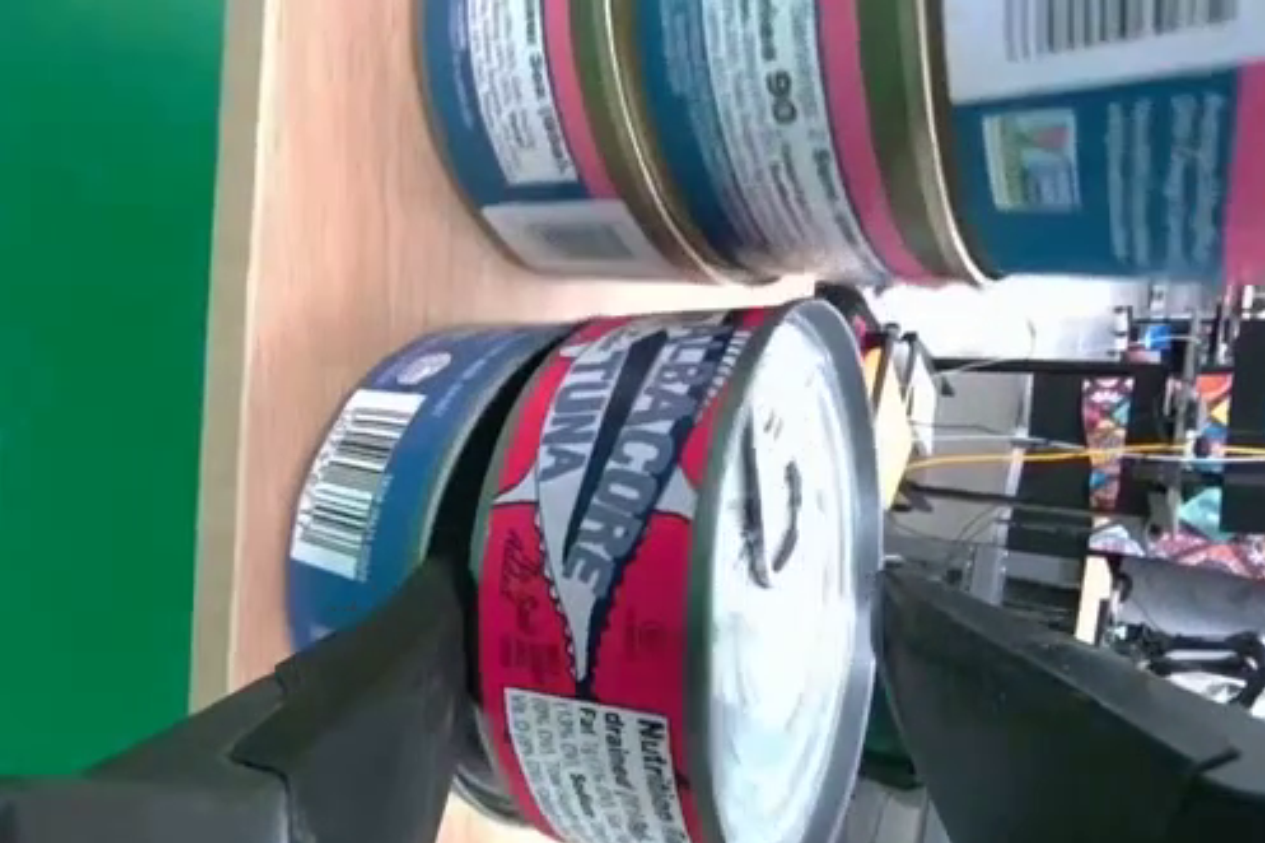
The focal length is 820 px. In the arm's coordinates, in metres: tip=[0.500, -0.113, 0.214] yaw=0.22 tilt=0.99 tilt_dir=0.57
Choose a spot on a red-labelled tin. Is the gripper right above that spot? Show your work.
Red-labelled tin: pixel (675, 599)
Where the gripper would land: (42, 497)
Error right in the image ~ -0.017 m (measured parallel to the ground, though from here the point appears right of the landing spot)
Error up in the image ~ 0.005 m (measured parallel to the ground, though from here the point appears below the landing spot)
Image right, in the arm's axes = (cos(yaw), sin(yaw)) = (cos(0.22), sin(0.22)) = (0.976, 0.218)
Image up, in the arm's axes = (-sin(yaw), cos(yaw)) = (-0.218, 0.976)
Move = error right * image right + error up * image up = -0.017 * (0.976, 0.218) + 0.005 * (-0.218, 0.976) = (-0.018, 0.001) m
Goal = tip + move = (0.500, -0.113) + (-0.018, 0.001) = (0.482, -0.112) m
Length of the move = sqrt((-0.018)**2 + 0.001**2) = 0.018 m
Lined up (within 0.02 m)? 0.018 < 0.02, so yes
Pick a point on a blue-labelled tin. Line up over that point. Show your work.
Blue-labelled tin: pixel (377, 457)
Where the gripper would land: (42, 497)
Error right in the image ~ -0.017 m (measured parallel to the ground, though from here the point appears right of the landing spot)
Error up in the image ~ 0.018 m
Image right, in the arm's axes = (cos(yaw), sin(yaw)) = (cos(0.22), sin(0.22)) = (0.976, 0.218)
Image up, in the arm's axes = (-sin(yaw), cos(yaw)) = (-0.218, 0.976)
Move = error right * image right + error up * image up = -0.017 * (0.976, 0.218) + 0.018 * (-0.218, 0.976) = (-0.021, 0.014) m
Goal = tip + move = (0.500, -0.113) + (-0.021, 0.014) = (0.479, -0.099) m
Length of the move = sqrt((-0.021)**2 + 0.014**2) = 0.025 m
Lined up to begin with (within 0.02 m)? 0.025 >= 0.02, so no
